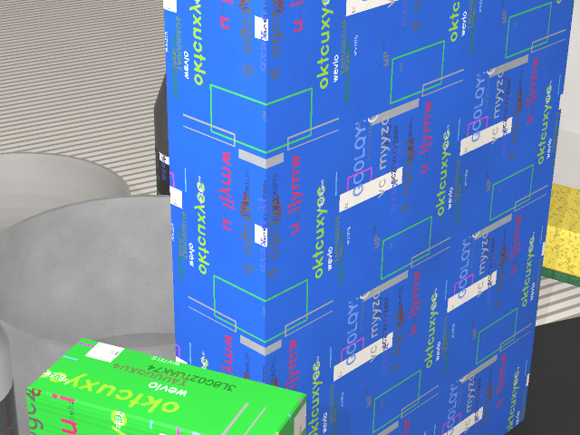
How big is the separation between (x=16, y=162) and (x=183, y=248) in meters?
0.430

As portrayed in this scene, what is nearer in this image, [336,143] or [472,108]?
[336,143]

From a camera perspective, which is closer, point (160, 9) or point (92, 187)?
point (92, 187)

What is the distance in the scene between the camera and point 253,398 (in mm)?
419

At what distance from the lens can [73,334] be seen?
724 millimetres

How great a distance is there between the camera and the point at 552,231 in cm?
80.3

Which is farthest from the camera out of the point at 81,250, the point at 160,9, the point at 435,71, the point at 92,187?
the point at 160,9

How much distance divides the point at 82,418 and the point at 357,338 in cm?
14.5

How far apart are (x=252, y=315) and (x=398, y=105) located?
0.103 meters

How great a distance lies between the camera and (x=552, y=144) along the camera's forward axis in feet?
1.949

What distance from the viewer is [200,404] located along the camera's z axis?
0.415 metres

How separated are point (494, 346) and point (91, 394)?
0.263 m

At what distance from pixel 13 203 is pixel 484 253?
0.423 meters

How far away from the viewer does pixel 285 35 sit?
1.396 ft

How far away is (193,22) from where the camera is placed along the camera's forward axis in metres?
0.443

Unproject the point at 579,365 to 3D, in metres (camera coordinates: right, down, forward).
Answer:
(0.173, 0.088, 0.722)

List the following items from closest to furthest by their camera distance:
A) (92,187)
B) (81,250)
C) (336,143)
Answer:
(336,143)
(81,250)
(92,187)

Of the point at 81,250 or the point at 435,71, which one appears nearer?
the point at 435,71

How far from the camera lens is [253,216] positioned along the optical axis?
45.4cm

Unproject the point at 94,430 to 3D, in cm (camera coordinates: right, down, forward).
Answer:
(-6.8, 7.3, 41.8)

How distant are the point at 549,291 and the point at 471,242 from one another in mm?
254

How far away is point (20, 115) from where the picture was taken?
1074 mm

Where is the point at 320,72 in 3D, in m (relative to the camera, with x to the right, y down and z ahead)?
(0.011, -0.053, 0.446)
